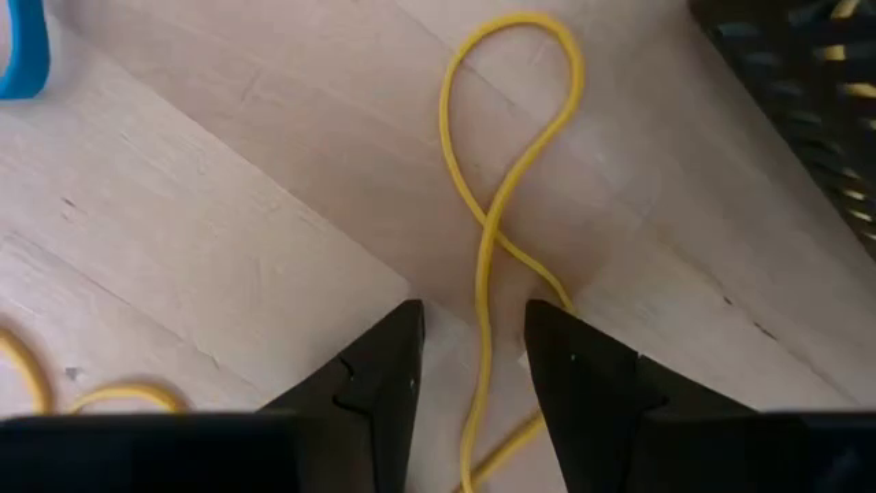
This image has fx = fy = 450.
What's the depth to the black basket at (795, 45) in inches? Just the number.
2.8
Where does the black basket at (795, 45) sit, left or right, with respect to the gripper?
right
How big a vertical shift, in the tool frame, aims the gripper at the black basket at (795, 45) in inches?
up: 2.4
